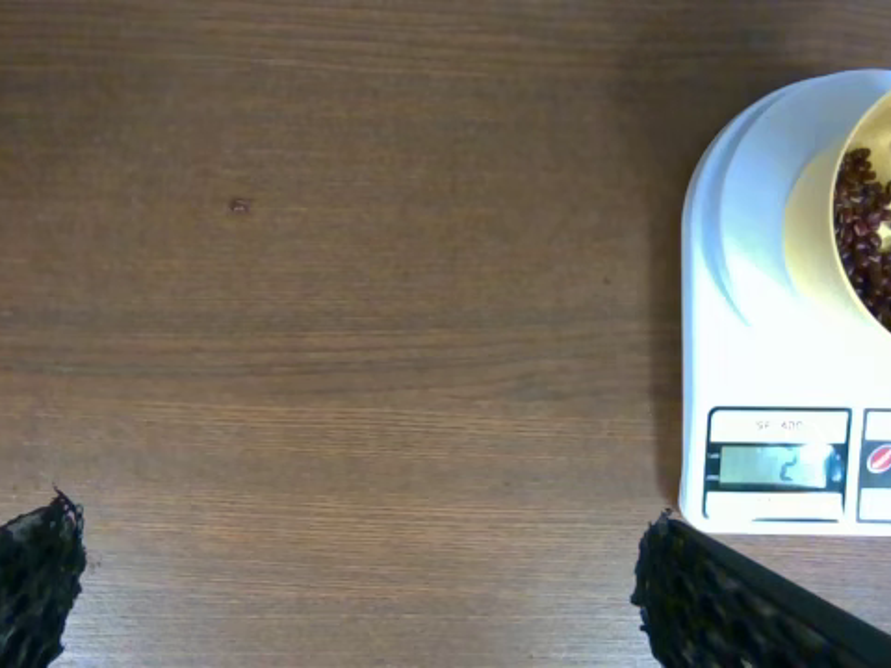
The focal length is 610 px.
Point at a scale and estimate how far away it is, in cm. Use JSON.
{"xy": [821, 401], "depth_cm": 28.5}
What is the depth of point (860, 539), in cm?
30.3
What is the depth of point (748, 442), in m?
0.287
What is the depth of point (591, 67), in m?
0.319
